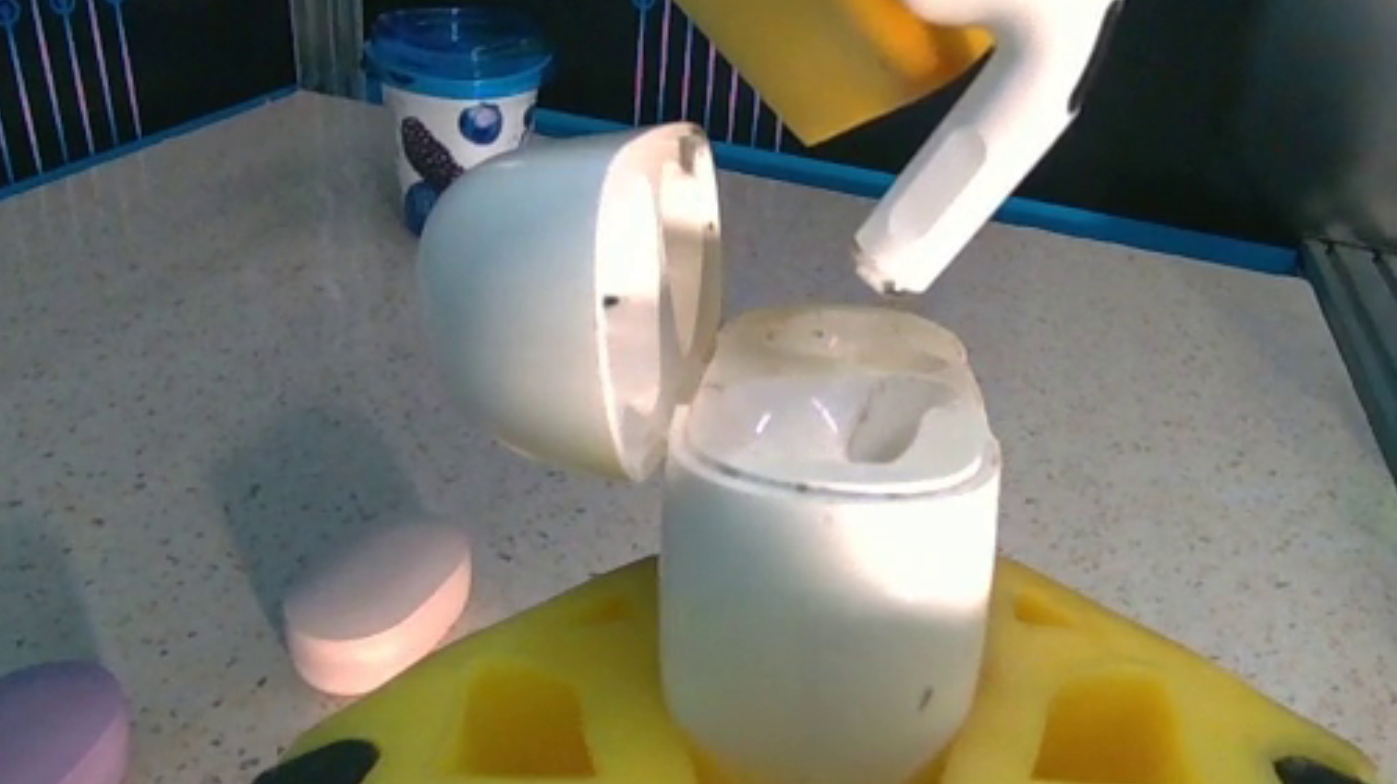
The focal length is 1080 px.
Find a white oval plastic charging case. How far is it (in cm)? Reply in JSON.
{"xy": [821, 441], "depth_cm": 6.0}
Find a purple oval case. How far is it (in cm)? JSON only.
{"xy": [20, 765], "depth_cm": 24.5}
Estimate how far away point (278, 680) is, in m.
0.305
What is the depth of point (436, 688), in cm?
6.6
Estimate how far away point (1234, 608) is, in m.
0.375
